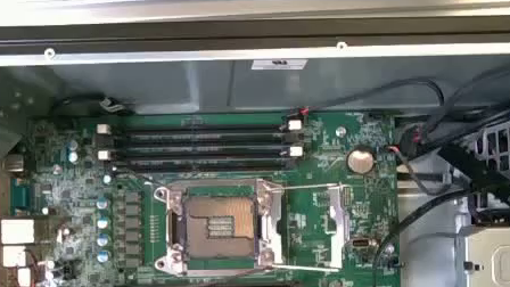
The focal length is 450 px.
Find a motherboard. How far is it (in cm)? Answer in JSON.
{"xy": [200, 239], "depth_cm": 35.6}
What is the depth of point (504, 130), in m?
0.322
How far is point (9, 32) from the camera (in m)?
0.209
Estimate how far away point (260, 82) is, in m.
0.288
